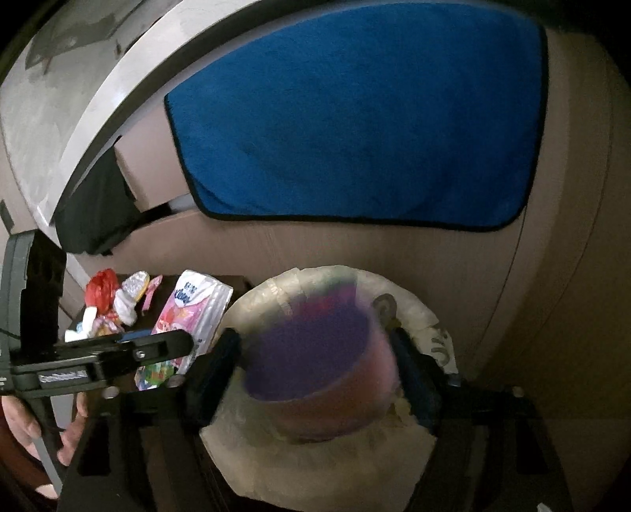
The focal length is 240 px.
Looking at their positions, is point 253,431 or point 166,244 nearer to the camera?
point 253,431

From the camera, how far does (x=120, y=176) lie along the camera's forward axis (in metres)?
0.264

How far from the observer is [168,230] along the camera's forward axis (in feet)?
1.100

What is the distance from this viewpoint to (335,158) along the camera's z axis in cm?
19.6

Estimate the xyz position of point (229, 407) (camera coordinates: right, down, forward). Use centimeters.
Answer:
(-6.8, 11.3, 16.3)

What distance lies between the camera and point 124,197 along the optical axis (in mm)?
288

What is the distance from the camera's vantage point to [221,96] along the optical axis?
172 mm

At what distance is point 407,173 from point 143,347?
0.237 metres

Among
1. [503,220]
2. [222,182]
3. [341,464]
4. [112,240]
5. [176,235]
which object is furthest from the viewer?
[112,240]

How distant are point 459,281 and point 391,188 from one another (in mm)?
150

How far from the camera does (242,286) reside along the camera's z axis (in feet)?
1.132

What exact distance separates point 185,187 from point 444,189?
294 millimetres

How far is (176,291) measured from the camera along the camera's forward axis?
0.166 meters

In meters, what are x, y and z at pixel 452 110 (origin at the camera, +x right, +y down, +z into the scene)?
(0.107, -0.121, 0.136)

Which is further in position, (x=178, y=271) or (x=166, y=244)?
(x=178, y=271)

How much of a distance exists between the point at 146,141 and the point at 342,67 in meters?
0.255

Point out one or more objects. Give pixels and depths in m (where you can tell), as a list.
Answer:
- tissue pack (193, 311): 0.156 m
- purple eggplant sponge (316, 355)

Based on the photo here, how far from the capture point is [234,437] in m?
0.141
